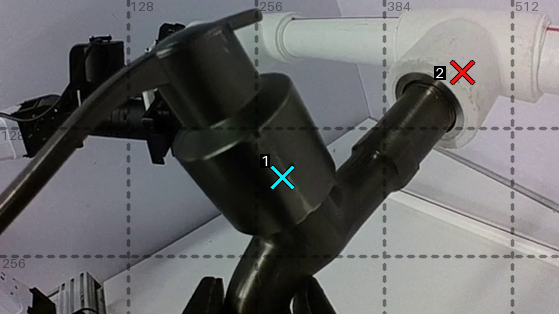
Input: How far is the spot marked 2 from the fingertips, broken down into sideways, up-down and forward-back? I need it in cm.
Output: 6.2 cm right / 5.8 cm up / 3.0 cm forward
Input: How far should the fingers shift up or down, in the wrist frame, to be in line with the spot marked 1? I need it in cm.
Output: 4.8 cm up
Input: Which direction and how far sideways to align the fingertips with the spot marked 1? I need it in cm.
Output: 0.4 cm right
